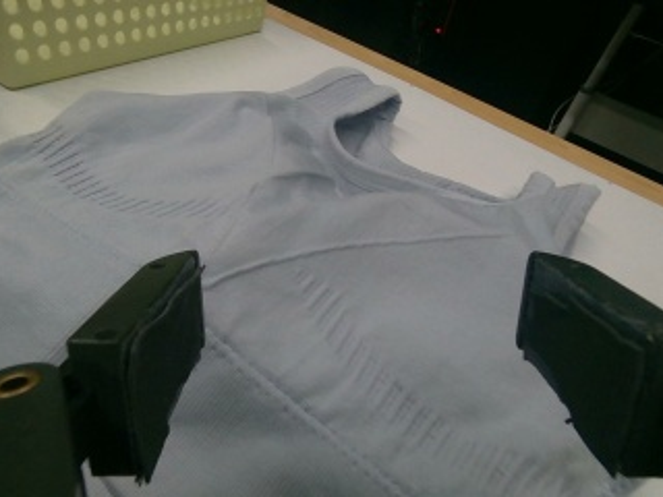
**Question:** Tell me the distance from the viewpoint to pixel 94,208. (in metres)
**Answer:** I'd say 0.217 m.

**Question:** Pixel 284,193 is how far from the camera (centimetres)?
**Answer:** 24.2 cm.

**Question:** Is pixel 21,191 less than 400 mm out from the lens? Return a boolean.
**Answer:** true

